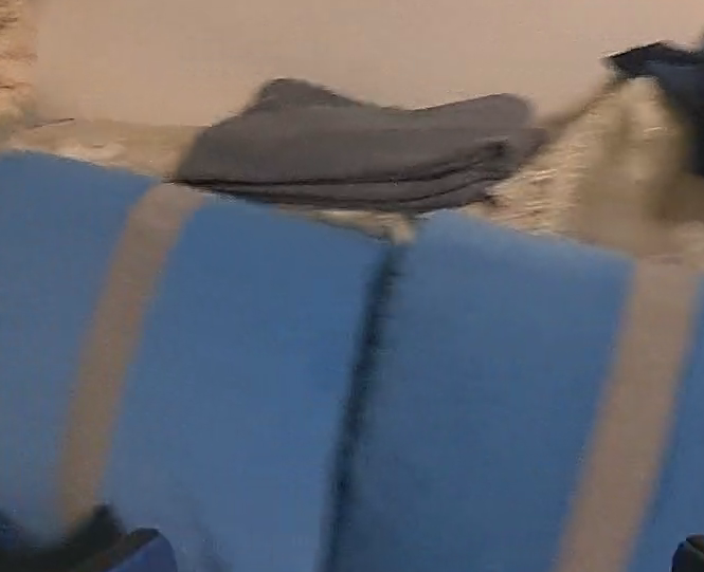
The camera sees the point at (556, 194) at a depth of 607 millimetres.
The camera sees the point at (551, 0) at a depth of 753 millimetres.
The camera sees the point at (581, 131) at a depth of 604 millimetres.
